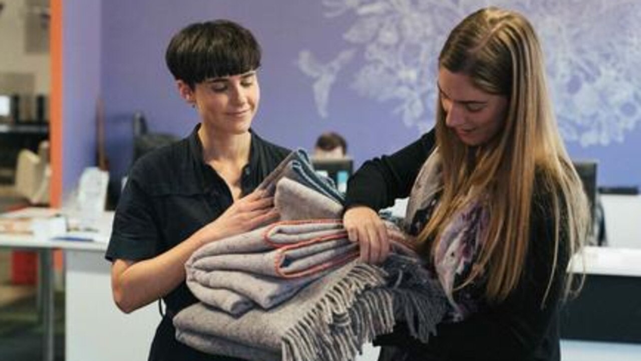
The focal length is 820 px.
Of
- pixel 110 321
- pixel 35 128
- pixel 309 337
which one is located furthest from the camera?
pixel 35 128

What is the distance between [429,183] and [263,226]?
0.25 metres

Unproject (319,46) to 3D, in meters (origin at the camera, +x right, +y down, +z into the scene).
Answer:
(-0.01, -0.98, 5.96)

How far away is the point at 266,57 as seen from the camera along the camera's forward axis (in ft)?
19.7

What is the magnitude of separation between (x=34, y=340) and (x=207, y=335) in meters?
3.93

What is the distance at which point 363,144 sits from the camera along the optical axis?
19.5 ft

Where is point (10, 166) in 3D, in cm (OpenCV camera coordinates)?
(-289, -13, 762)

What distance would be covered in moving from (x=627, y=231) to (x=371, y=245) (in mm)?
4229

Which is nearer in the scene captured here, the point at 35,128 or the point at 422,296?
the point at 422,296

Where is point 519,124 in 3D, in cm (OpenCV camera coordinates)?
(26, -7, 106)

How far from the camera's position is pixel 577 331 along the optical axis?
9.75ft

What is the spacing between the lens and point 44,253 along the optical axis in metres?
3.82

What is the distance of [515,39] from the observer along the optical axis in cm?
107

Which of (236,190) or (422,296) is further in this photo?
(236,190)

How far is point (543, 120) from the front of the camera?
107 cm

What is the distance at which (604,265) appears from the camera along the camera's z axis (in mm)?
3066

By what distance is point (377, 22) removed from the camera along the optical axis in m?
5.86

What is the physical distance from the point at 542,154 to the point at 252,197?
42 centimetres

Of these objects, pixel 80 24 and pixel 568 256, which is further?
pixel 80 24

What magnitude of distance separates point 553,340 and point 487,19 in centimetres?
45

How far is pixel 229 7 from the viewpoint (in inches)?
238

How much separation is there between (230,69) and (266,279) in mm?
391

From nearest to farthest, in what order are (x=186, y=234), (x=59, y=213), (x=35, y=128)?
(x=186, y=234) → (x=59, y=213) → (x=35, y=128)
